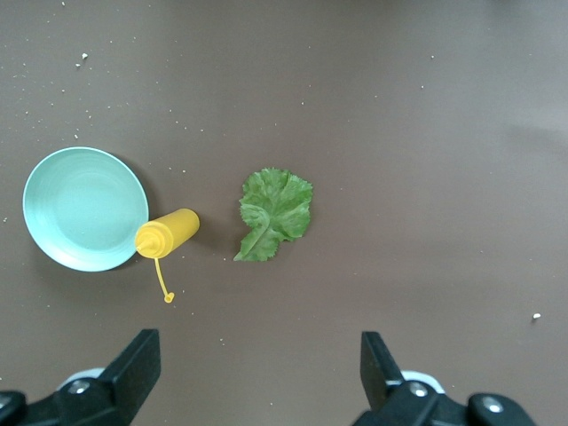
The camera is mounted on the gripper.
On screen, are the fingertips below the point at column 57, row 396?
No
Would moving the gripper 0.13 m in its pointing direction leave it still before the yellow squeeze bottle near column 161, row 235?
Yes
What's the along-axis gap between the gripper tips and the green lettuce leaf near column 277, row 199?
39.0 cm
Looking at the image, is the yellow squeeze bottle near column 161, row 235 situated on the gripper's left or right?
Left
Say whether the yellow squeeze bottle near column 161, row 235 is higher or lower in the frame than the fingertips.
Higher
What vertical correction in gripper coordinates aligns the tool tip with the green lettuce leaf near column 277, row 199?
Up by 3.9 cm
